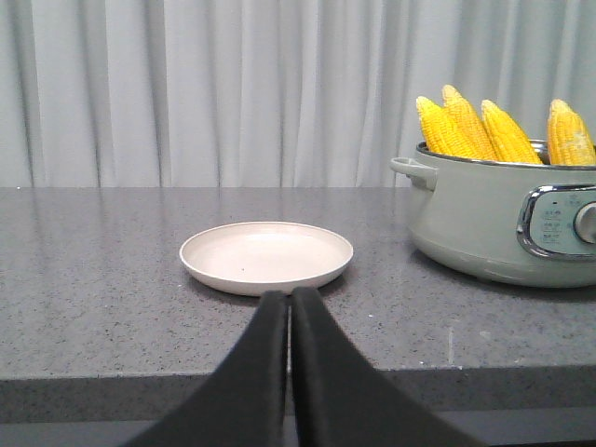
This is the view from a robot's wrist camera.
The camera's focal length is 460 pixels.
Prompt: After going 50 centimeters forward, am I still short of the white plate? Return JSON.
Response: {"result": false}

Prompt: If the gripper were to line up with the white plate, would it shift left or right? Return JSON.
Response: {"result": "left"}

